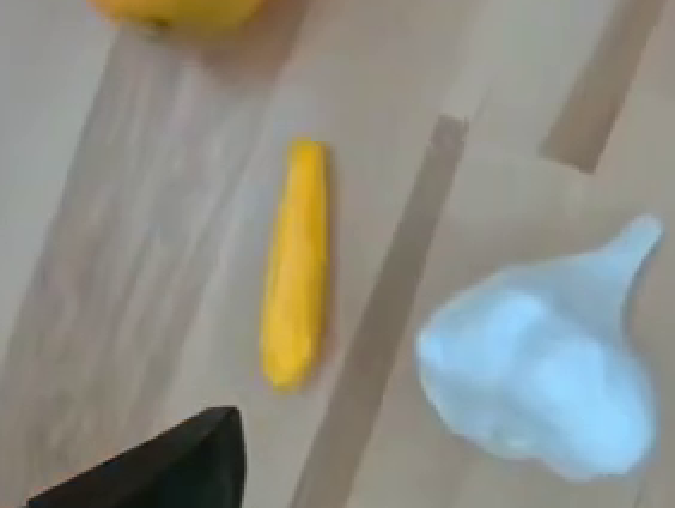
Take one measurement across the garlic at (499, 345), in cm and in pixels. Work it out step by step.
Actual size ≈ 4.9 cm
Edges: (415, 343), (632, 349)
Size in the image = √((632 - 415)² + (349 - 343)²) = 217 px
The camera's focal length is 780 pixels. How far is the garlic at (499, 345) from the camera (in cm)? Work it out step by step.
Depth = focal length · actual size / size in the image = 780 · 4.9 / 217 = 17.6 cm
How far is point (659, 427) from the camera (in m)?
0.216
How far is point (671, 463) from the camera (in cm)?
21.6
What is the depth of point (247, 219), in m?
0.213
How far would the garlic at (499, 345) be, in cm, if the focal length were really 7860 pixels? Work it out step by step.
Depth = focal length · actual size / size in the image = 7860 · 4.9 / 217 = 177.5 cm
